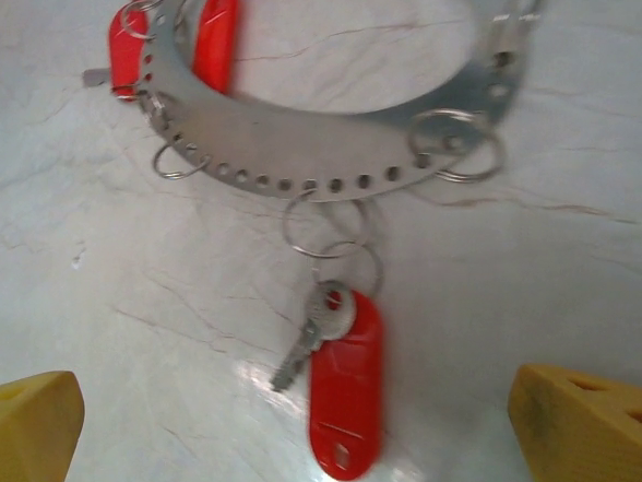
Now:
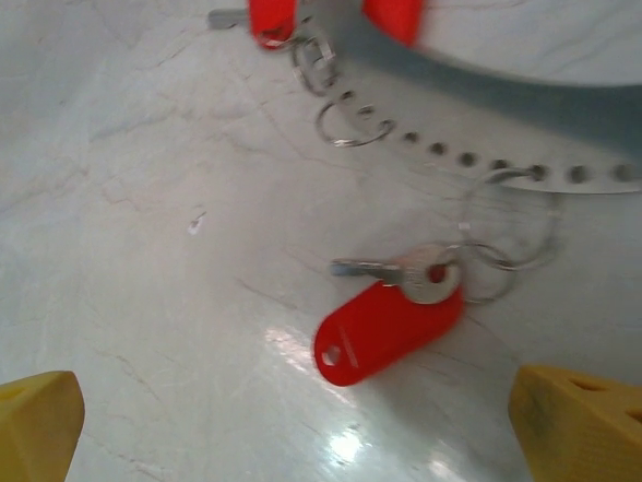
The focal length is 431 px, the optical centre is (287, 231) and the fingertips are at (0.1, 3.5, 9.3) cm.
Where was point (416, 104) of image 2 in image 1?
[226, 139]
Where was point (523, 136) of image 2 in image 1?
[300, 158]
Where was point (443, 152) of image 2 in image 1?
[247, 177]
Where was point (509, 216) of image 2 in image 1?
[302, 225]
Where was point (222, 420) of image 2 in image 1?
[102, 437]
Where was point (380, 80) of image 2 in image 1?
[201, 122]
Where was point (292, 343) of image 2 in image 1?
[154, 356]
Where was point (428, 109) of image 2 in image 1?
[235, 143]
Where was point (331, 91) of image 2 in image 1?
[167, 134]
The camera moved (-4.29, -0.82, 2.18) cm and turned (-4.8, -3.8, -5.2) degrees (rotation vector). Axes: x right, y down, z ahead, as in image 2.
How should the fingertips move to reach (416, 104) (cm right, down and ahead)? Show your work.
In image 1: (226, 139)
Lens distortion: small
Without the rotation = (226, 139) rotated by (4.8, 3.8, 5.2) degrees = (264, 97)
Parallax in x = 264 - 416 = -152 px
Pixels from centre = 264 - 287 = -23 px
Depth = (focal length * move right - pixels from centre * move ahead) / parallax = (431 * (-4.29) - (-23) * 2.18) / (-152) = (-1848.99 - (-50.14)) / (-152) = -1798.85 / (-152) = 11.8 cm
Right of the camera = (x - centre x) * depth / focal length = (416 - 287) * 11.8 / 431 = 3.5 cm
Down from the camera = (y - centre y) * depth / focal length = (104 - 231) * 11.8 / 431 = -3.5 cm
Offset = (right, down, depth) - fingertips = (3.5, -3.5, 11.8) - (0.1, 3.5, 9.3) = (3.4, -7.0, 2.5) cm
Between the fingers? no
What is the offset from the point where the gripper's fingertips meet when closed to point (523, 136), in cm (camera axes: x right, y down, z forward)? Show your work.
In image 1: (300, 158)
Lens distortion: small
Without the rotation = (300, 158) rotated by (4.8, 3.8, 5.2) degrees = (338, 123)
Parallax in x = 338 - 523 = -185 px
Pixels from centre = 338 - 287 = 51 px
Depth = (focal length * move right - pixels from centre * move ahead) / parallax = (431 * (-4.29) - 51 * 2.18) / (-185) = (-1848.99 - 111.18) / (-185) = -1960.17 / (-185) = 10.6 cm
Right of the camera = (x - centre x) * depth / focal length = (523 - 287) * 10.6 / 431 = 5.8 cm
Down from the camera = (y - centre y) * depth / focal length = (136 - 231) * 10.6 / 431 = -2.3 cm
Offset = (right, down, depth) - fingertips = (5.8, -2.3, 10.6) - (0.1, 3.5, 9.3) = (5.7, -5.8, 1.3) cm
Between the fingers? no
